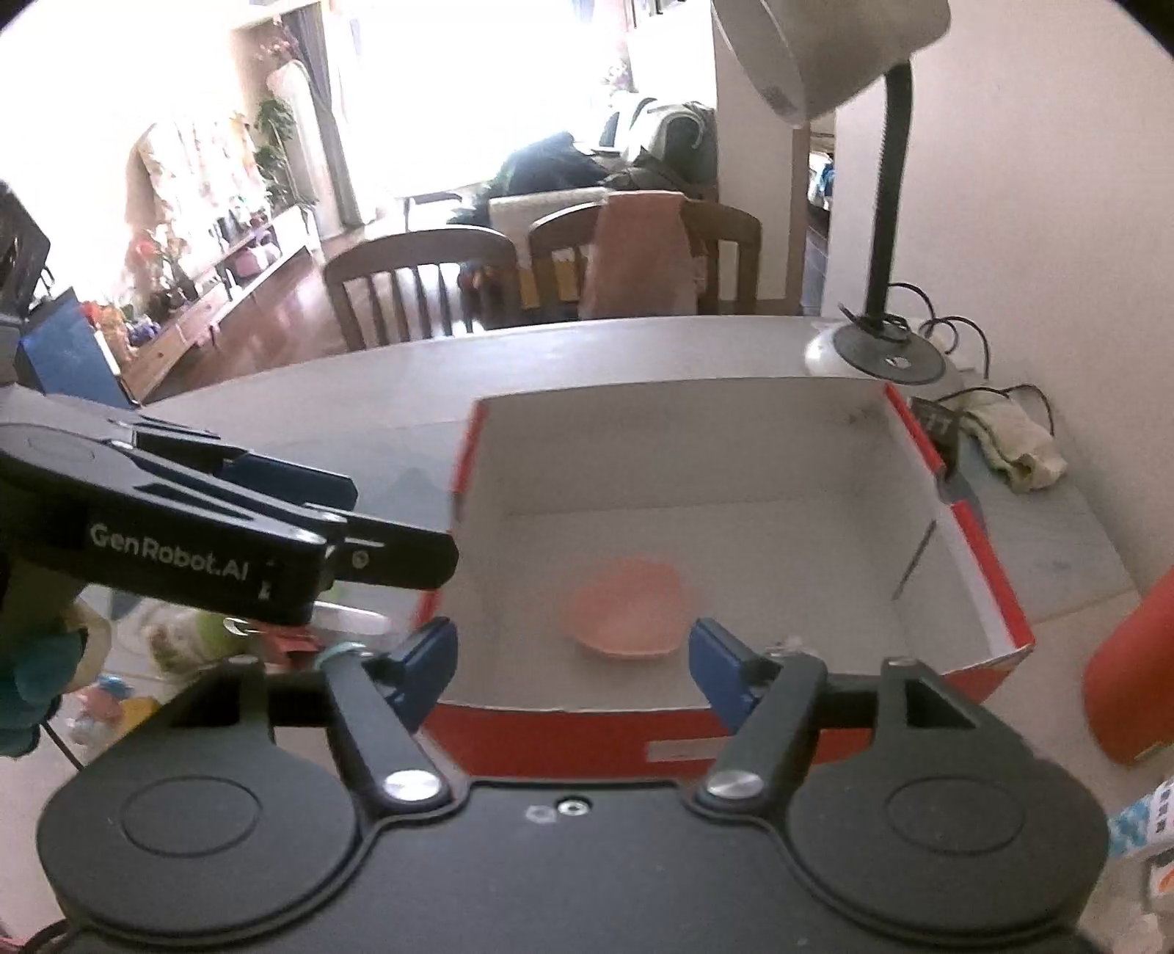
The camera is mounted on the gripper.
In the photo, does the dish at (x=632, y=610) lie right or left of the crumpled cloth at (x=1021, y=448)?
Answer: left
Does the dish at (x=632, y=610) measure over 10 cm across?
Answer: no
Looking at the frame, which way is the crumpled cloth at (x=1021, y=448) from the dish at (x=632, y=610), up or down?
Answer: up
